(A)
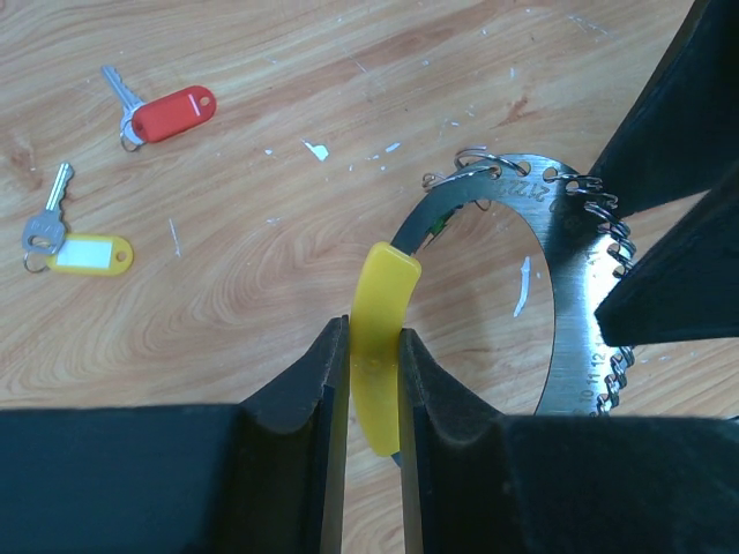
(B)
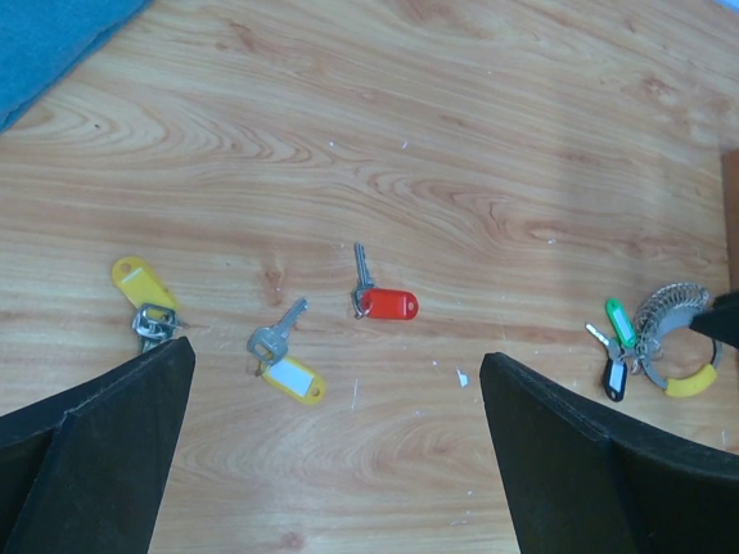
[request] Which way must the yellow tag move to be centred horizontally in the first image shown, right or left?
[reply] right
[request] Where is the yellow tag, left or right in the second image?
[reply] left
